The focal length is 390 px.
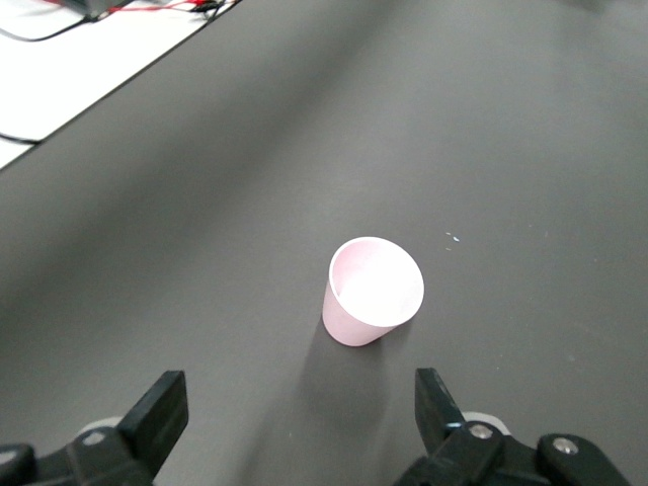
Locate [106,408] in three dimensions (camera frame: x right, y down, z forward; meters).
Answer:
(-0.165, 0.121, 0.291)

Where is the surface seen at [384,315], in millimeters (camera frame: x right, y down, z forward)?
(51, 61, 350)

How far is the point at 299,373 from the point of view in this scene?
13.13 inches

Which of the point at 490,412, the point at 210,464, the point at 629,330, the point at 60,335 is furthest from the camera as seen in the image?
the point at 629,330

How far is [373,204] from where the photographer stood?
450mm

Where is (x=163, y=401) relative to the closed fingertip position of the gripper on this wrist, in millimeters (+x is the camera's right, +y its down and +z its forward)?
(-45, -10, -33)

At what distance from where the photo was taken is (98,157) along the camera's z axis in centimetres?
40.9

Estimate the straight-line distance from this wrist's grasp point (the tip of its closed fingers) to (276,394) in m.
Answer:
0.170

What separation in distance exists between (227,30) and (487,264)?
0.489 metres

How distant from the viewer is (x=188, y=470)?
28.1 cm

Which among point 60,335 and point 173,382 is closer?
point 173,382

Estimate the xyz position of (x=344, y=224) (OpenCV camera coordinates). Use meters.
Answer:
(0.019, -0.025, 0.427)

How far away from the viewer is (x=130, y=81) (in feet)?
1.592

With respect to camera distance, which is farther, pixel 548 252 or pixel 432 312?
pixel 548 252

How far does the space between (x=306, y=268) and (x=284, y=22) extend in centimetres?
44.1

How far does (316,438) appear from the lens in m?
0.309

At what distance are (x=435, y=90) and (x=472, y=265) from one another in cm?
30.7

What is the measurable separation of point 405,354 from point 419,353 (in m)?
0.014

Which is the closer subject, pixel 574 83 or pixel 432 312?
pixel 432 312

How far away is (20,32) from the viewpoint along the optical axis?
489mm

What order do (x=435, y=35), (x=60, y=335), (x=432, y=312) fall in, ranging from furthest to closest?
1. (x=435, y=35)
2. (x=432, y=312)
3. (x=60, y=335)

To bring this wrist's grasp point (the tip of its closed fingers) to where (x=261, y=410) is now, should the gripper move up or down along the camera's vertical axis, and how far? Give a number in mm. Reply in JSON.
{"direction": "down", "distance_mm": 68}

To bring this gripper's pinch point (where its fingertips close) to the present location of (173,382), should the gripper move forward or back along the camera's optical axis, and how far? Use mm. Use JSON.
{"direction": "back", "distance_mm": 23}

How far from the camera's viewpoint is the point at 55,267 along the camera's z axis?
1.113 ft

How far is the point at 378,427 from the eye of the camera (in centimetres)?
32.2

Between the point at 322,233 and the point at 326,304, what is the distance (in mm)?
107

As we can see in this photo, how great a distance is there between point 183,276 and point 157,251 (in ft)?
0.122
